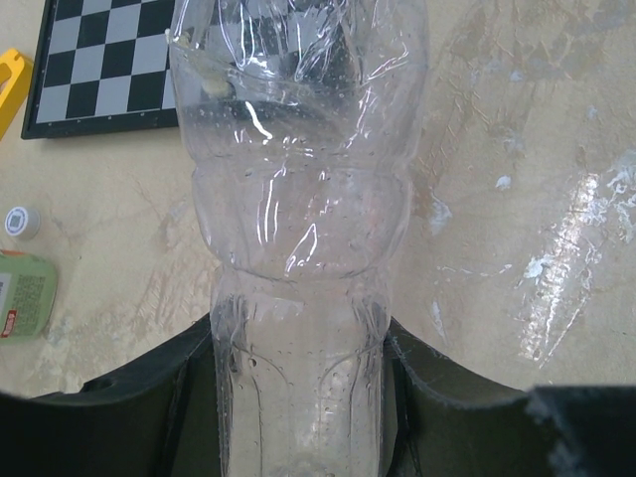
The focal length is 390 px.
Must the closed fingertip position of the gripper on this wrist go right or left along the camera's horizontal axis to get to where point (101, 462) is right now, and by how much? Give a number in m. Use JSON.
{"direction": "left", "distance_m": 0.024}

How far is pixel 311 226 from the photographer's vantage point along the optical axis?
80mm

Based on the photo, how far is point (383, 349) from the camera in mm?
96

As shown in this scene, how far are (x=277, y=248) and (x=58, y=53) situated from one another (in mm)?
424

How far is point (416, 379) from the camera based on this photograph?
0.244 feet

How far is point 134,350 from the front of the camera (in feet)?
1.041

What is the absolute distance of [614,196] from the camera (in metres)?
0.238

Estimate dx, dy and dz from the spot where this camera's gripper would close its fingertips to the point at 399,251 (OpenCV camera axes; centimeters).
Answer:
(6.1, -1.7, 12.2)

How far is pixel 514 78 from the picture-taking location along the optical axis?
267 mm

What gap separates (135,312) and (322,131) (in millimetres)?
301

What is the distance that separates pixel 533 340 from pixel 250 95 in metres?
0.232

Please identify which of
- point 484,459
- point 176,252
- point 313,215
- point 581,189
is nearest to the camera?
point 484,459

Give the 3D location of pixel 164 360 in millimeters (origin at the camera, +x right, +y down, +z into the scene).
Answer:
(-36, 27, 87)

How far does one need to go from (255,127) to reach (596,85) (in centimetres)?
26.9

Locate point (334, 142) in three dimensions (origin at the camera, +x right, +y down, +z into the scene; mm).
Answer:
(2, -21, 81)

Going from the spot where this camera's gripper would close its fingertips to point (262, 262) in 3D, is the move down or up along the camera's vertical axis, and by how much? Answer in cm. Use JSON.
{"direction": "up", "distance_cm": 2.0}

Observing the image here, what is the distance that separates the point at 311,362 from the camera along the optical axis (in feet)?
0.277

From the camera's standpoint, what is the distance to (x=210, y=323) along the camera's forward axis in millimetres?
112

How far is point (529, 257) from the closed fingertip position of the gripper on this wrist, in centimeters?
17.0

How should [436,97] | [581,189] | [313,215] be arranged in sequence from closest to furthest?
[313,215], [581,189], [436,97]

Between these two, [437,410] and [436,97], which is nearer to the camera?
[437,410]

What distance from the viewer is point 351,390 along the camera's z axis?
88mm

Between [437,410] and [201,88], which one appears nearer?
[437,410]

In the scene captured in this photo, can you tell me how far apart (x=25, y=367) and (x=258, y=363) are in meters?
0.377

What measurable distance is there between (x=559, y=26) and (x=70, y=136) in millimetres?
411

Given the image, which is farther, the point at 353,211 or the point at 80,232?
the point at 80,232

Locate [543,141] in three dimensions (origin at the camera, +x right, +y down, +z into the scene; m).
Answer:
(0.145, -0.066, 0.255)
